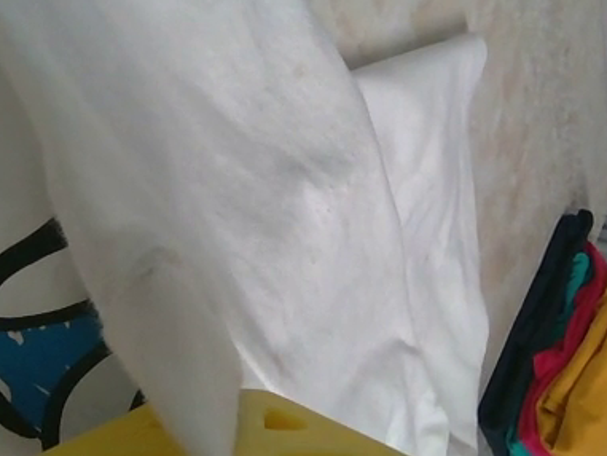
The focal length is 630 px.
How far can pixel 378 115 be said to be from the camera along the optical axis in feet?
0.976

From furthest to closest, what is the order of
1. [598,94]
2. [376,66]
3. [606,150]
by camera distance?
[606,150], [598,94], [376,66]

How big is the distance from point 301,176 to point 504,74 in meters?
0.293

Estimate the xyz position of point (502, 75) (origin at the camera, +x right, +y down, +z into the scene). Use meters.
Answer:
(0.139, -0.107, 0.455)

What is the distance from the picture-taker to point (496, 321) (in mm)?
583

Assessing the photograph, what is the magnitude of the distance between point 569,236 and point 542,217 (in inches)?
2.48

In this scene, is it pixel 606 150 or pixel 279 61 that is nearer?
pixel 279 61

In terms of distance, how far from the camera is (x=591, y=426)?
1.922 feet

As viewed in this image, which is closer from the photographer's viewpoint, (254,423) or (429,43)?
(254,423)

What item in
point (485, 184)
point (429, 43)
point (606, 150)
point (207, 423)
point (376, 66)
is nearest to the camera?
point (207, 423)

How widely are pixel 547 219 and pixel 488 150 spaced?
20.4cm

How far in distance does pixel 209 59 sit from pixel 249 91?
0.067ft

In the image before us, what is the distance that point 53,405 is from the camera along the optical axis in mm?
169

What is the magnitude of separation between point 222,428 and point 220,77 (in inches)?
4.90

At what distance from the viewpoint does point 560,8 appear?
517 mm

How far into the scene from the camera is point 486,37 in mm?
415

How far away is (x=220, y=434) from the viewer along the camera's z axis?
0.076 meters

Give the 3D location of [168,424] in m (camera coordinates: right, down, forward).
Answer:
(-0.016, 0.024, 0.075)

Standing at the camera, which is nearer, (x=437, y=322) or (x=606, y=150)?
(x=437, y=322)

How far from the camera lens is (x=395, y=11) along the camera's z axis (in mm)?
317

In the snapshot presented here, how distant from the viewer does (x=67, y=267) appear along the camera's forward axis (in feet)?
0.603

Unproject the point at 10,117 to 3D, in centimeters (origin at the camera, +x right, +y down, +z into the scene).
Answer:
(-8.2, -3.1, 16.5)

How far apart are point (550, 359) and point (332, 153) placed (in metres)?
0.464
